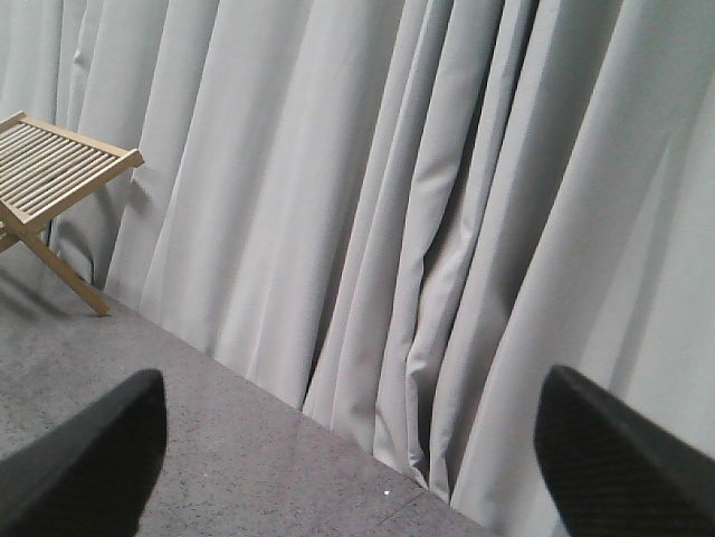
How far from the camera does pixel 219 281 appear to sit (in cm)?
84.5

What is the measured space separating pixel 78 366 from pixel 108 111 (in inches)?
18.74

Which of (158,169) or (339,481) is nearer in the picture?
(339,481)

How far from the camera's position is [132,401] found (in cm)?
9.6

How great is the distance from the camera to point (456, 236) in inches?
23.79

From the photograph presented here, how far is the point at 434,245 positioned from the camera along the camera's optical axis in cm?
62.3

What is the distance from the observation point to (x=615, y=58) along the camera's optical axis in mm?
512

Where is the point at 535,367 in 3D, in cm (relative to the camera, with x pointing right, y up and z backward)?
(17.9, -11.4, -56.5)

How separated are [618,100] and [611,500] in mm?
510

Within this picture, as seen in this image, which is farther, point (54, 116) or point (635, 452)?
point (54, 116)

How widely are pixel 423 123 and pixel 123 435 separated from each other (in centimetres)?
58.2

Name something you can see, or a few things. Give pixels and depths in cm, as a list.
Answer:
- slatted wooden folding stand (50, 179): 86.1 cm
- speckled grey floor (211, 449): 59.9 cm

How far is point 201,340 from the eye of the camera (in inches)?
33.73

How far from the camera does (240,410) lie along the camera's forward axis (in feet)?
2.298

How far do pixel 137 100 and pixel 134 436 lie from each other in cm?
96.1

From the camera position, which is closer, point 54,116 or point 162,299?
point 162,299

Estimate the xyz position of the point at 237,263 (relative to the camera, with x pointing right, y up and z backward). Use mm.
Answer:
(-192, -11, -845)

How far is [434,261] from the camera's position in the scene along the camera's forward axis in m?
0.619
